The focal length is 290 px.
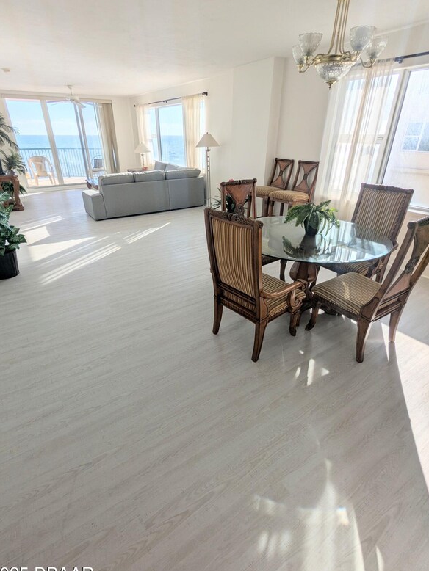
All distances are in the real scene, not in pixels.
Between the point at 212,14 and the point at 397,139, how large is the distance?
238 cm

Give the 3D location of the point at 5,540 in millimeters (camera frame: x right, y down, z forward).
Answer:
(-830, 1014, 1113)

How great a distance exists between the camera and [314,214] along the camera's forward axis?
213 centimetres

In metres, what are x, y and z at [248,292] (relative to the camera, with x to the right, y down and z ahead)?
(0.22, 0.05, 1.86)

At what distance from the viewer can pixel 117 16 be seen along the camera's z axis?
273cm

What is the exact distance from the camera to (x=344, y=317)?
8.46 ft

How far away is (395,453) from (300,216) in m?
1.55

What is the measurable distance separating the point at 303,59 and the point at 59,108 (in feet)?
27.7

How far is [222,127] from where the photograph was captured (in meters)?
5.76

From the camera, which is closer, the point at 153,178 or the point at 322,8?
the point at 322,8

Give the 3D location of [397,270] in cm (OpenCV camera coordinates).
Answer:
(103, -8, 164)

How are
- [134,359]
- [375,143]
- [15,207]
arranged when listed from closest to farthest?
[134,359], [375,143], [15,207]

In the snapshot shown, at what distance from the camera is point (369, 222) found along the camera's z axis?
8.90 feet

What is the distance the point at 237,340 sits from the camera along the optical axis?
2.25m

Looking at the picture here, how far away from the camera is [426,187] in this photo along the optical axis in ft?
11.0

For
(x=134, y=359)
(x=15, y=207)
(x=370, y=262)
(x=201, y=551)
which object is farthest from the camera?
(x=15, y=207)

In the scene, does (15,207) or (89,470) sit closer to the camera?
(89,470)

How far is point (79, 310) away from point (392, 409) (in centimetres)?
253

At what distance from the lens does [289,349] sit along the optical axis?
84.9 inches

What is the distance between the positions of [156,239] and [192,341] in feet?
8.50

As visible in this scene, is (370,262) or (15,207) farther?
(15,207)

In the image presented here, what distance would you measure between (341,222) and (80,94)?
324 inches

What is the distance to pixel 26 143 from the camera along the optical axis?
801 cm
